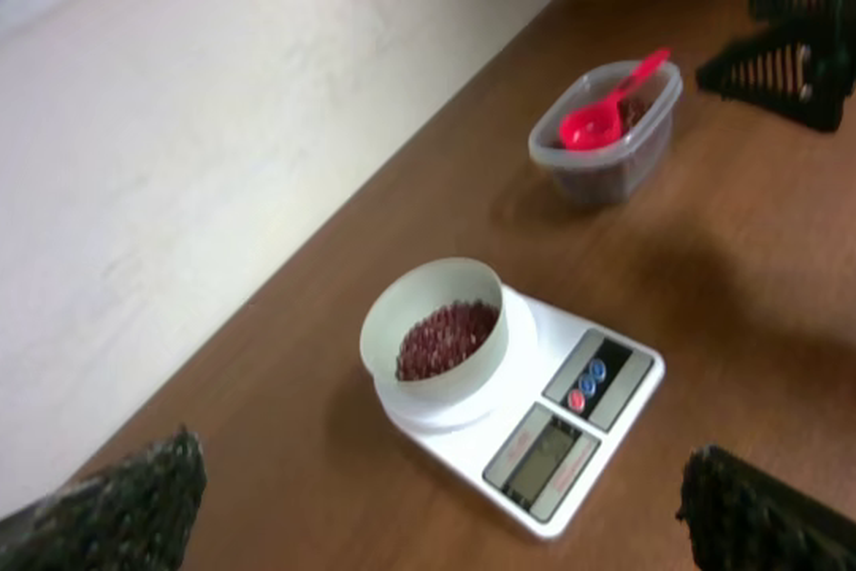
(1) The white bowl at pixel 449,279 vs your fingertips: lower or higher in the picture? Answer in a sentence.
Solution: In the picture, the white bowl at pixel 449,279 appears higher than the fingertips.
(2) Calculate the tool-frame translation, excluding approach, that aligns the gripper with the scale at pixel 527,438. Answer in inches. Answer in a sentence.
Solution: To center the scale at pixel 527,438 on the tool axis, the gripper moves 2.0 inches to the right and 7.2 inches down.
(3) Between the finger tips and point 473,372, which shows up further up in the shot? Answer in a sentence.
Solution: In the shot, point 473,372 appears further up.
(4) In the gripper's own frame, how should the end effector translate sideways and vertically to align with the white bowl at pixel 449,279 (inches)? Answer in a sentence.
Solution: It's 0.1 inches to the left and 4.5 inches down in the gripper's frame.
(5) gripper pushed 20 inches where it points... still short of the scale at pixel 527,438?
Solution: nope
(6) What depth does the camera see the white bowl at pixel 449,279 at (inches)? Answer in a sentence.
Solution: It's 17.1 inches away.
